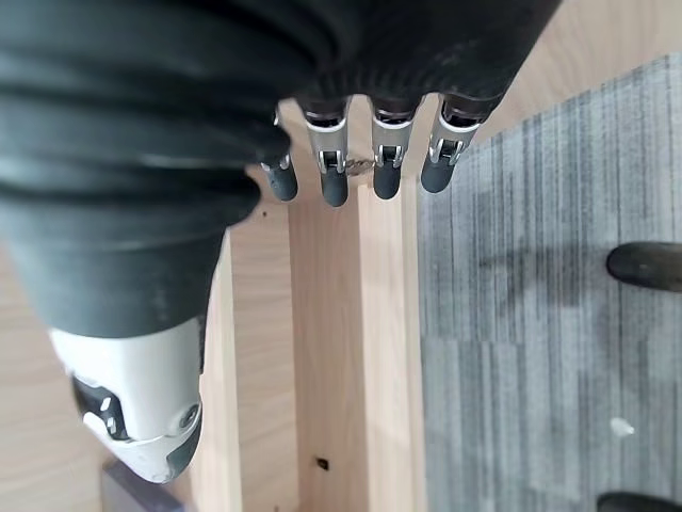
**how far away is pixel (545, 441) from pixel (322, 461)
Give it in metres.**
0.483 m.

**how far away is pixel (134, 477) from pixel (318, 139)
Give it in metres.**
0.664 m.

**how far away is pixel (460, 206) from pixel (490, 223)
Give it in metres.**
0.067 m.

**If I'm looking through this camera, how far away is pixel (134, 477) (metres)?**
0.563 m.

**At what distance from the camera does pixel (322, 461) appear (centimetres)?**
81.4 cm.

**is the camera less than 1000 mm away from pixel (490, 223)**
Yes.

